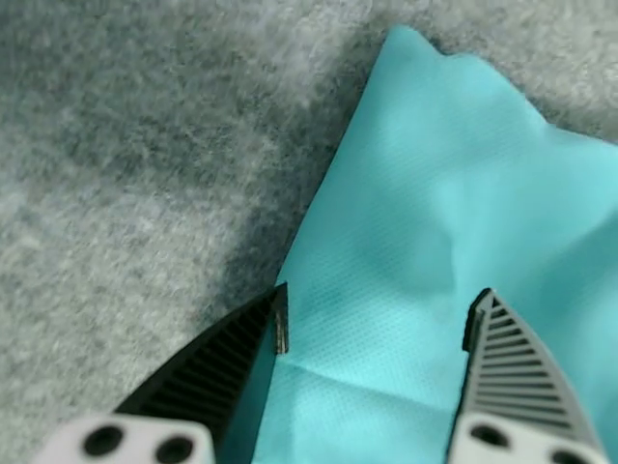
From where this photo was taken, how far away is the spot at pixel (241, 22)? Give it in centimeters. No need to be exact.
14 centimeters
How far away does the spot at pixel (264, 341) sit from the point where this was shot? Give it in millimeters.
110 millimeters
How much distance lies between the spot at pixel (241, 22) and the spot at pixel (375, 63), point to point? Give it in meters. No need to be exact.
0.05 meters
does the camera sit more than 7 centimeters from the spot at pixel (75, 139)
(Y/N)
Y
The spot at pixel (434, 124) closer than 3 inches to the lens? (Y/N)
N
